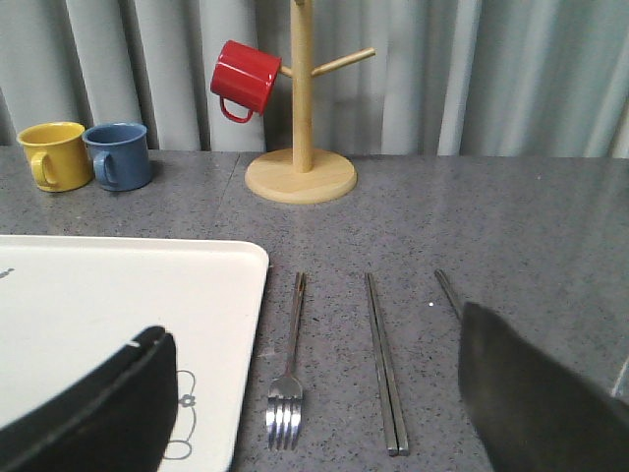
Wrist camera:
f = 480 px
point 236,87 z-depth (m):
0.561
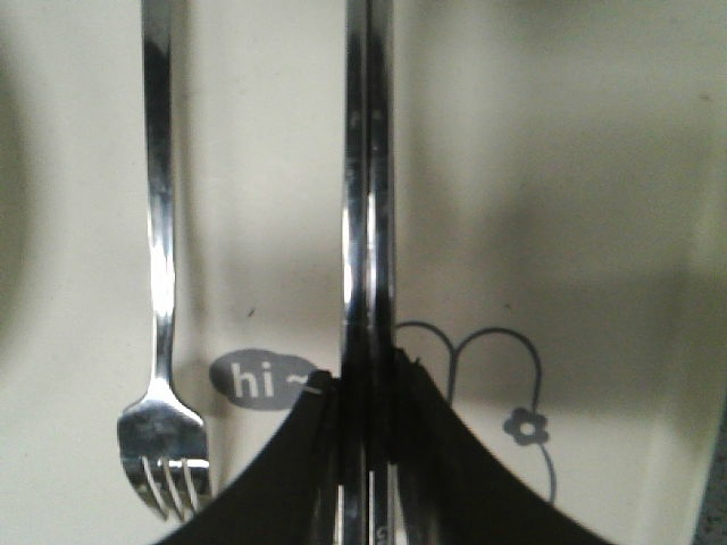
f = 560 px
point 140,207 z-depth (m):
0.146
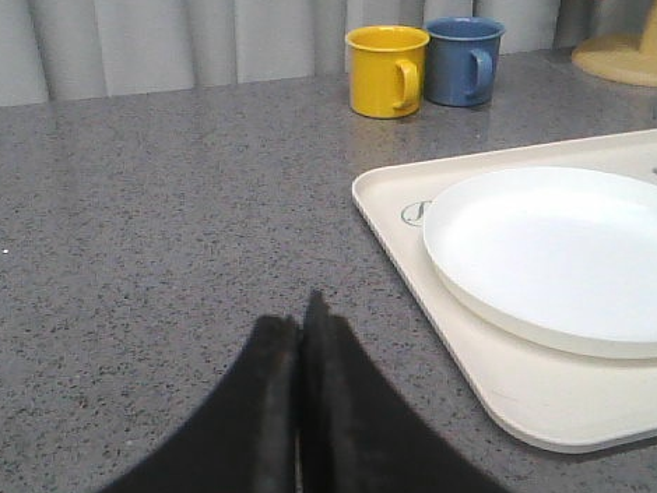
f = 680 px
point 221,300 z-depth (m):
0.402
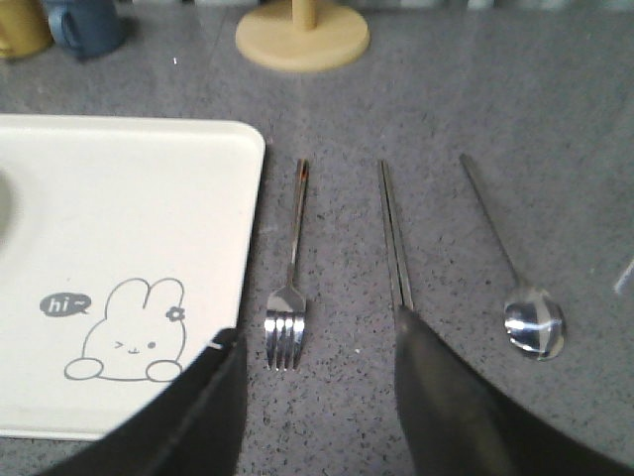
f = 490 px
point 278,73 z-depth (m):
0.490
